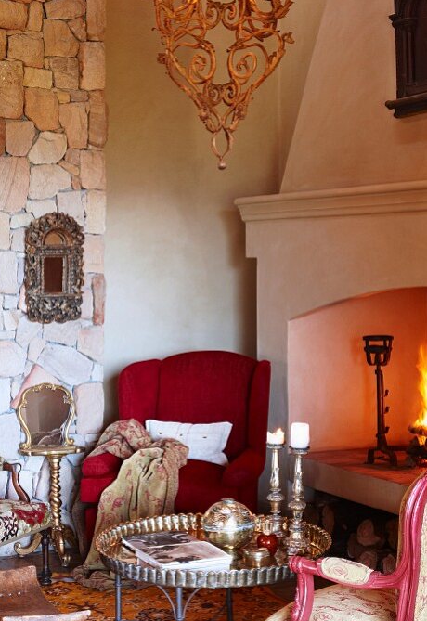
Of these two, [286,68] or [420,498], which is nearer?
[420,498]

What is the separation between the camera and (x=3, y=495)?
5430 millimetres

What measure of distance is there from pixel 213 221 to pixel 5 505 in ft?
8.20

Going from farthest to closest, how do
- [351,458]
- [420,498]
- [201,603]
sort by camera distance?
[351,458] > [201,603] > [420,498]

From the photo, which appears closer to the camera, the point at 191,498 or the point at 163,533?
the point at 163,533

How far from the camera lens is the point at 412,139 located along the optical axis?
16.0 feet

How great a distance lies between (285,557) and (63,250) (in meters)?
2.34

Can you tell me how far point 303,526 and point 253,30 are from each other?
2.37 metres

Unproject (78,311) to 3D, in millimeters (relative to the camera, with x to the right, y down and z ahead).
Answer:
(-747, 5, 5567)

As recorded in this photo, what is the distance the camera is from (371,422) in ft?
19.5

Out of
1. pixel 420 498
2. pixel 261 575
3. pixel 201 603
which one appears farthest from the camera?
pixel 201 603

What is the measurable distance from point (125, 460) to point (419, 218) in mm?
1930

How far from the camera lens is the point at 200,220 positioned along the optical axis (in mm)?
6405

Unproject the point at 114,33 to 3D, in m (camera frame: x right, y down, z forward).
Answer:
(-0.59, -1.67, 6.02)

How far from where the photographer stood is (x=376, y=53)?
5123mm

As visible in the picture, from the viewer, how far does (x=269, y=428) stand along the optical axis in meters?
5.89

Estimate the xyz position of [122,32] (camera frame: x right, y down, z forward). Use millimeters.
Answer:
(-552, -1676, 6040)

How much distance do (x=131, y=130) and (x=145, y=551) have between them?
10.2 feet

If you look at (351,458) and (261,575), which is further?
(351,458)

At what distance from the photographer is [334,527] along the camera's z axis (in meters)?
5.56

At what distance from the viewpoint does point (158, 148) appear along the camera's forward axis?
20.4 ft

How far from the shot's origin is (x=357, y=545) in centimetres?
542

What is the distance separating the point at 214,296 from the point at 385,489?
6.45 ft
